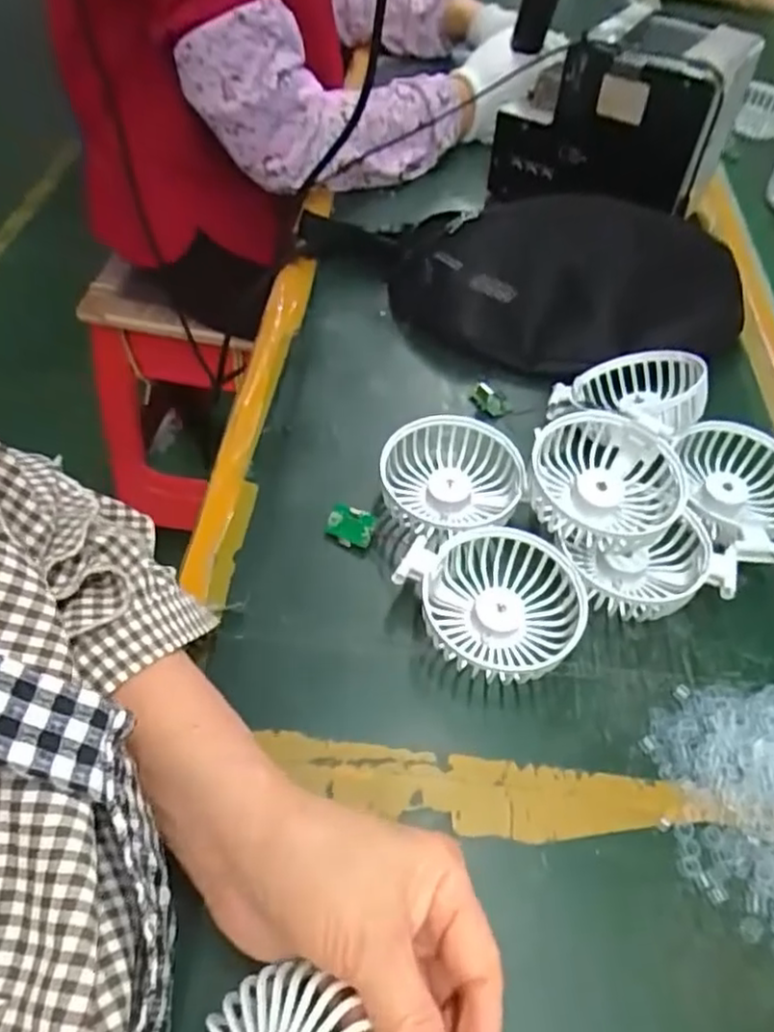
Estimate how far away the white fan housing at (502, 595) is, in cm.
38.8
